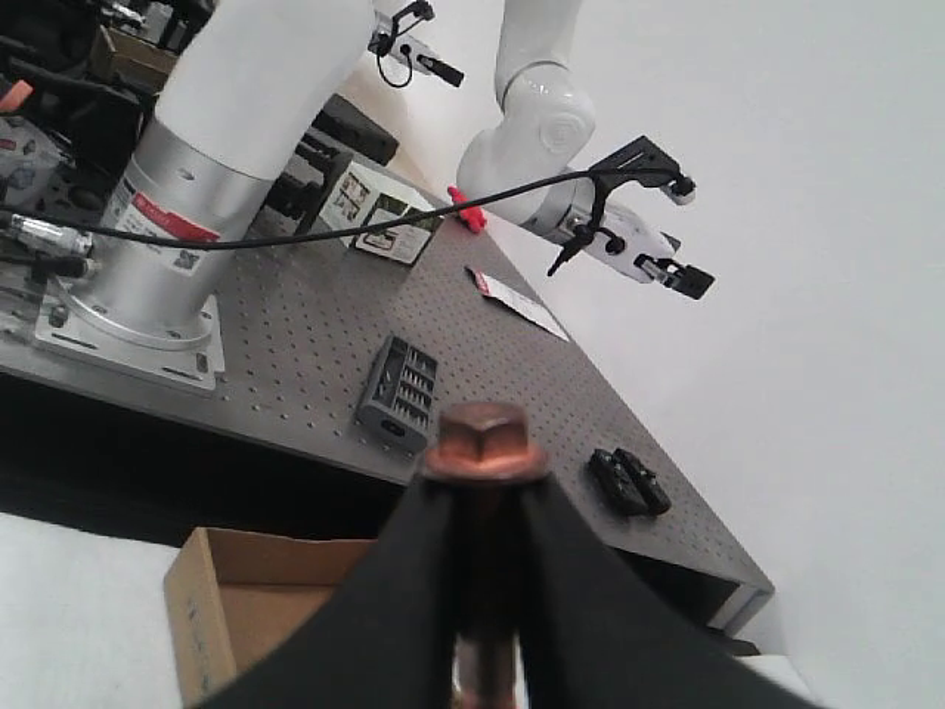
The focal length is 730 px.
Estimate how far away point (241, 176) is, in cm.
52.4
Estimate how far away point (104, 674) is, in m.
0.395
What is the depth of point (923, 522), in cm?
79.8
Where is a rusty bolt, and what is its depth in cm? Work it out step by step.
Pixel: (483, 446)
Edge pixels: (486, 403), (486, 482)
Size in the image = 482 - 403 = 79 px
True size ≈ 1.2 cm
Depth = focal length * true size / size in the image = 730 * 1.2 / 79 = 11.1 cm
